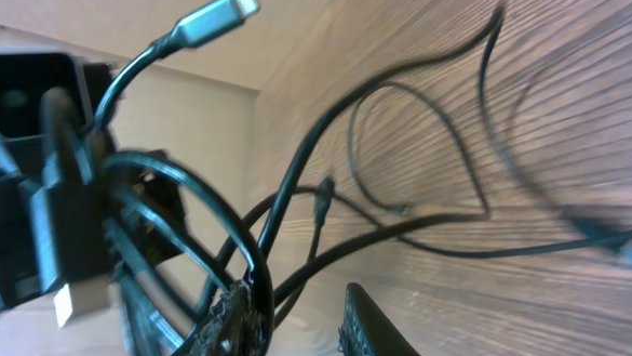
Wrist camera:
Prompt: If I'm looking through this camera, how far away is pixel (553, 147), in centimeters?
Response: 23.7

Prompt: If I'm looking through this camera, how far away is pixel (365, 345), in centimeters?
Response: 6.7

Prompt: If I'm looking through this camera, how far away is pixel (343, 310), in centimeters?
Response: 45.8

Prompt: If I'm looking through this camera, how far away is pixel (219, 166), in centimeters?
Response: 97.4

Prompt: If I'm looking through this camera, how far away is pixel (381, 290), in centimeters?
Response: 38.9

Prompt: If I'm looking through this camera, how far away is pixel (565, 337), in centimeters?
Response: 21.9

